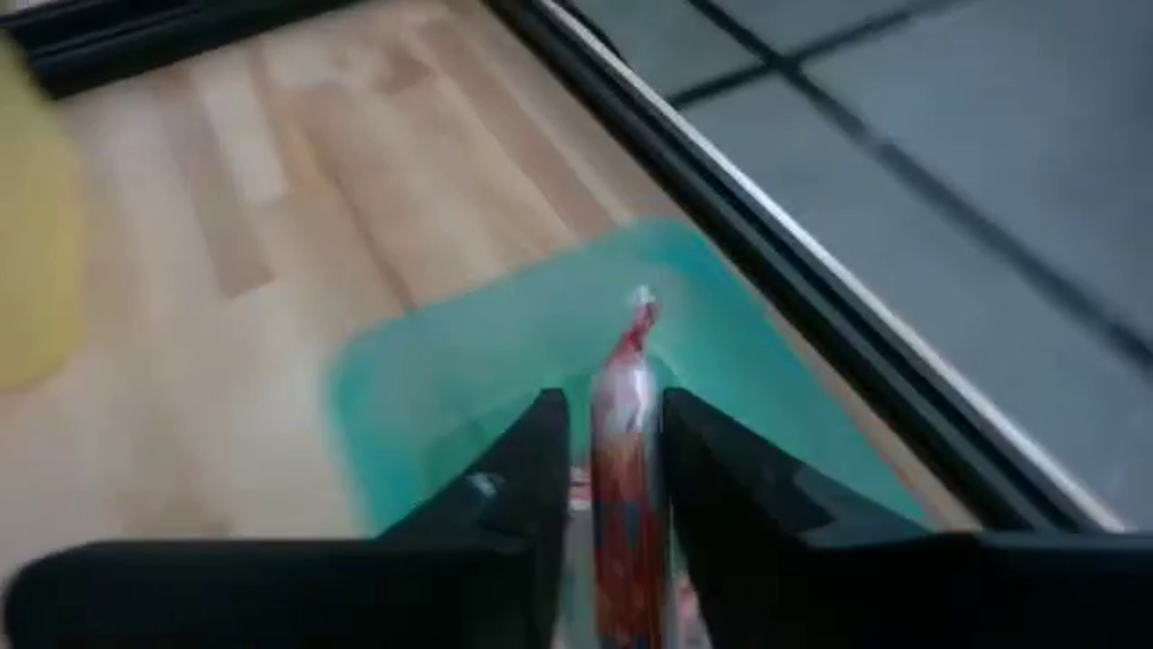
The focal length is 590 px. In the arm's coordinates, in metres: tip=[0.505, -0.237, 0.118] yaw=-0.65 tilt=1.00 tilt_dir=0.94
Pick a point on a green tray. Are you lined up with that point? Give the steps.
Green tray: at (472, 361)
Going straight down, the gripper lands at: (629, 421)
Offset right in the image ≈ -0.048 m
Offset up in the image ≈ 0.061 m
Image right, in the arm's axes = (cos(yaw), sin(yaw)) = (cos(-0.65), sin(-0.65)) = (0.796, -0.605)
Image up, in the arm's axes = (-sin(yaw), cos(yaw)) = (0.605, 0.796)
Move = offset right · image right + offset up · image up = -0.048 · (0.796, -0.605) + 0.061 · (0.605, 0.796) = (-0.001, 0.078) m
New position = tip + move = (0.505, -0.237) + (-0.001, 0.078) = (0.504, -0.159) m
Distance to move = √((-0.001)² + 0.078²) = 0.078 m
Lined up (within 0.02 m)? 0.078 ≥ 0.02, so no
